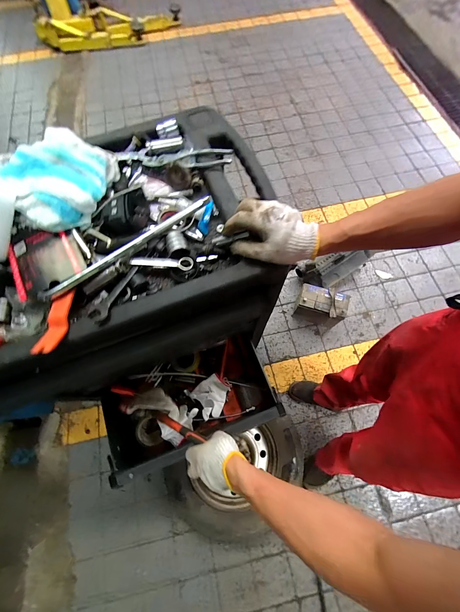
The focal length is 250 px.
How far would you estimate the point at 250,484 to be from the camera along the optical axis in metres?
0.411

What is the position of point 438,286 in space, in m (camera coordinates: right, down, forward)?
(1.217, -0.112, 1.464)

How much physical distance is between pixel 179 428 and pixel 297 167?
6.137ft

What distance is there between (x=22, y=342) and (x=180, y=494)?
0.934 metres

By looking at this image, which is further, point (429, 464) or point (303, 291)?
point (303, 291)

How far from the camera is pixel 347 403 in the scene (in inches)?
42.56

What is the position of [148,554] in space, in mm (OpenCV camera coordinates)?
(-354, 1077, 1083)

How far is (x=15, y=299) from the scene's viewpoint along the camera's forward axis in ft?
1.440

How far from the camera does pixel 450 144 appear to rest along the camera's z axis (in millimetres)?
1880

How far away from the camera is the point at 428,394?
1.674ft

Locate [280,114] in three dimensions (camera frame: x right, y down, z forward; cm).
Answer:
(41.5, -156.3, 204.2)

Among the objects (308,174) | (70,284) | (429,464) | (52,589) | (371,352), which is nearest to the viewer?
(70,284)

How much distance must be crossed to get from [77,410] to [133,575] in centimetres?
74.6

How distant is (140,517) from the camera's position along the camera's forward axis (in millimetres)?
1129

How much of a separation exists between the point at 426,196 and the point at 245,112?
2.221 meters

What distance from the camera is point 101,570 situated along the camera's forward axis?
1.065 m

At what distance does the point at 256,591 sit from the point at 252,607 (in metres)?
0.054

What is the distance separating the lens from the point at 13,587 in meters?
1.068

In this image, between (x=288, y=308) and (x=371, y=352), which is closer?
(x=371, y=352)

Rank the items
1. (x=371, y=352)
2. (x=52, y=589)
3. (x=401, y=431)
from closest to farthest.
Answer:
(x=401, y=431) < (x=371, y=352) < (x=52, y=589)

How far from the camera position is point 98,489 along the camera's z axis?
1156mm

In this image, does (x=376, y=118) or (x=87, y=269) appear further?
(x=376, y=118)

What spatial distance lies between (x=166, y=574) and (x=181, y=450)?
0.746m
